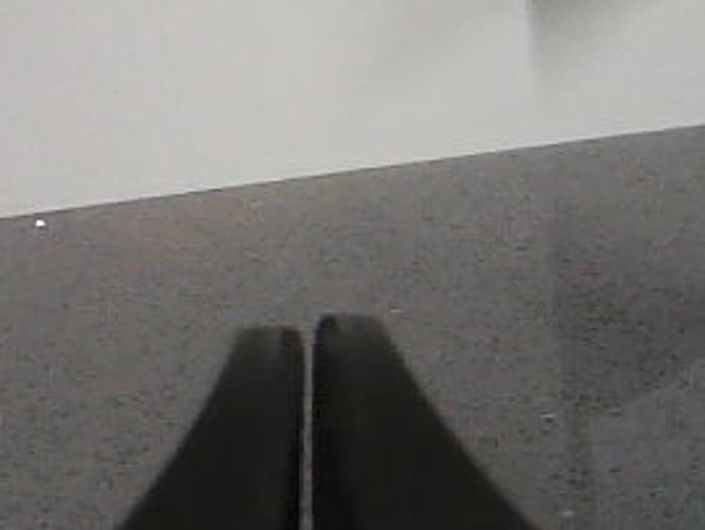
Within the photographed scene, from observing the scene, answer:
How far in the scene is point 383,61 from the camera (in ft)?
2.110

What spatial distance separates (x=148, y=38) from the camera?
0.624m

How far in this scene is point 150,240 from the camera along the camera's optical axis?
59.8 centimetres

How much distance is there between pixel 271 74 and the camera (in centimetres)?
63.8

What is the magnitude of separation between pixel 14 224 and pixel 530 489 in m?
0.343

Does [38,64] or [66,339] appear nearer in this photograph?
[66,339]

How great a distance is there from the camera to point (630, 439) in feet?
1.324

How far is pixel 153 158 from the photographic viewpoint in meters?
0.646

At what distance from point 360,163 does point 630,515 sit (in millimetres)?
325

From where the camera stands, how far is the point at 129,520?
0.086 metres

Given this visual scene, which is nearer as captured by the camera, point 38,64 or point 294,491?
point 294,491

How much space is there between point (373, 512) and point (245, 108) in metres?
0.566

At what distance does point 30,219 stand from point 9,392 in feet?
0.625

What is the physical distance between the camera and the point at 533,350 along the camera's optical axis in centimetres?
46.0

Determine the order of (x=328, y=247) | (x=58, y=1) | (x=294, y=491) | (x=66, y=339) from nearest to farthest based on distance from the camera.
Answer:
1. (x=294, y=491)
2. (x=66, y=339)
3. (x=328, y=247)
4. (x=58, y=1)

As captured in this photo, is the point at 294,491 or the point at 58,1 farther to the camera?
the point at 58,1

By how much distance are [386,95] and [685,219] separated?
167 millimetres

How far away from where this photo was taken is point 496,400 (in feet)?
1.415

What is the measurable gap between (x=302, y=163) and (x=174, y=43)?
3.56 inches

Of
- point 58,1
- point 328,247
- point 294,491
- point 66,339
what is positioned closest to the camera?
point 294,491

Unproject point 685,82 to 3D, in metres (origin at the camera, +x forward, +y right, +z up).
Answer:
(0.667, 0.171, 0.094)

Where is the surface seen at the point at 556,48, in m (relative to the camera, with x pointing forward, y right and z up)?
(0.651, 0.104, 0.109)

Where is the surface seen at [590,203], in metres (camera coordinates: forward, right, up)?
(0.586, 0.106, 0.028)
